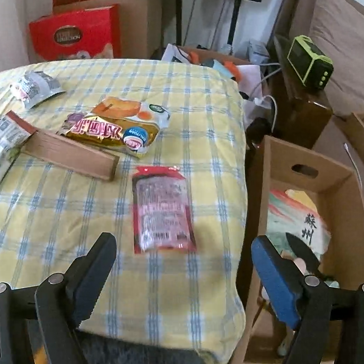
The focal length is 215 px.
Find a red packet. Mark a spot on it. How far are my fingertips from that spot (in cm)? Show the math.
Where the fingertips would meet: at (185, 237), depth ≈ 12.9 cm
Red packet: at (162, 207), depth ≈ 17.3 cm
Ahead = object depth - fingertip depth = 17.3 - 12.9 = 4.4 cm
Right of the fingertips ≈ -1.8 cm
Down from the fingertips ≈ -1.3 cm
Distance = √(ahead² + right² + down²) = √(4.4² + (-1.8)² + (-1.3)²) = 4.9 cm
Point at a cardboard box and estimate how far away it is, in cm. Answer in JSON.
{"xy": [360, 198], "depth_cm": 32.4}
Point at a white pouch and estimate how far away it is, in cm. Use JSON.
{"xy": [34, 85], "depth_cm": 23.5}
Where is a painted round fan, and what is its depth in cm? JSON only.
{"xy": [297, 212], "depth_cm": 41.1}
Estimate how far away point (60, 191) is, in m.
0.180
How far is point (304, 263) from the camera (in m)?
0.314
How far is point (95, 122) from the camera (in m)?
0.192
